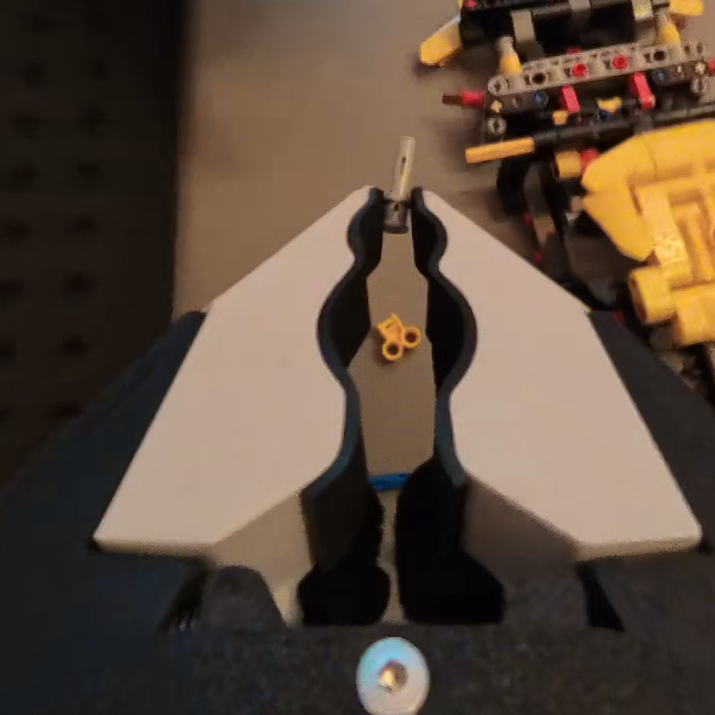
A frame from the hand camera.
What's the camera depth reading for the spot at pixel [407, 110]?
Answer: 241 millimeters.
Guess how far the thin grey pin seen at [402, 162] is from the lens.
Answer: 149 millimeters.
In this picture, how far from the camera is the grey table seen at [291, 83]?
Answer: 245 millimeters.
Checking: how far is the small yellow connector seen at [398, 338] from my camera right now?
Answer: 225 millimeters.
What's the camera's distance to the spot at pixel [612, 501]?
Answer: 69 millimeters.
